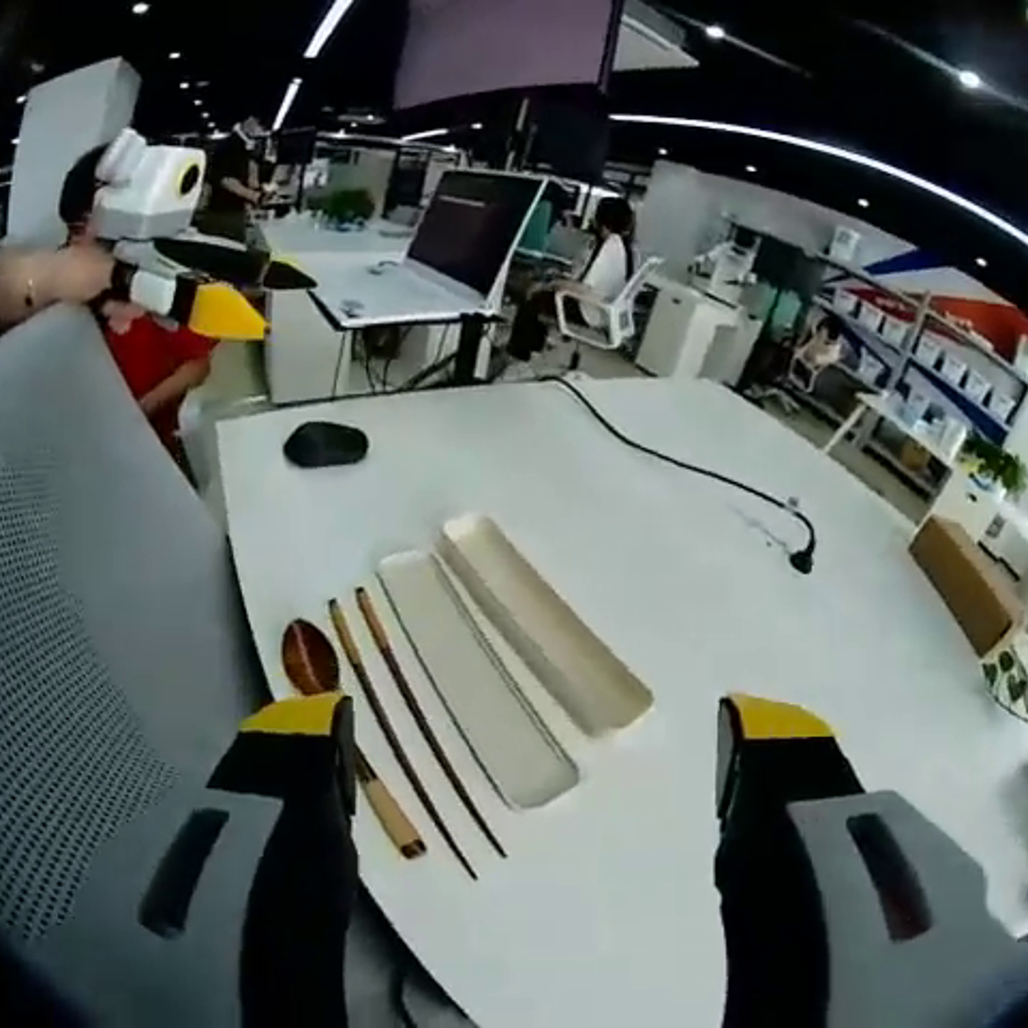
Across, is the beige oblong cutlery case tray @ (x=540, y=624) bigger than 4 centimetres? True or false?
true
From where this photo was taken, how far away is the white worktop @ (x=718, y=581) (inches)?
Maybe 18.9 inches.
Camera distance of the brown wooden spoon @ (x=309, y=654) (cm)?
Around 28.4 centimetres.
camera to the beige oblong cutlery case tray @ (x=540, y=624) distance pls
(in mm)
372 millimetres, roughly.
